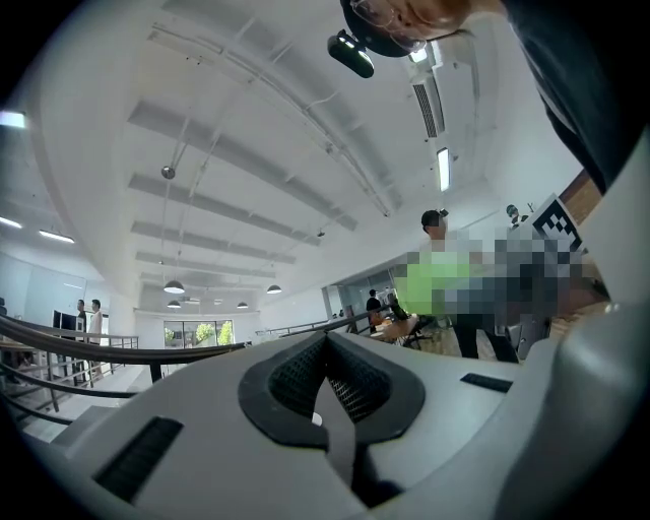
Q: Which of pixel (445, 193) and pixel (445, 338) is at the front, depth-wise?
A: Pixel (445, 338).
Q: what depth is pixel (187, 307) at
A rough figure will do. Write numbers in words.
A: Four hundred seventy-two centimetres.
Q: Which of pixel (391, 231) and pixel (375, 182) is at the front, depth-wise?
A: Pixel (375, 182).
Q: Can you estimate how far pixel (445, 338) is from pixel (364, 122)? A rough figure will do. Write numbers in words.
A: Four hundred fifteen centimetres.
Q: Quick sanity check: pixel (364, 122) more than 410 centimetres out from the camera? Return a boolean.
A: False
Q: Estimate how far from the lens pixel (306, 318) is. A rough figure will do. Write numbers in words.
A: Five hundred fifty-three centimetres.
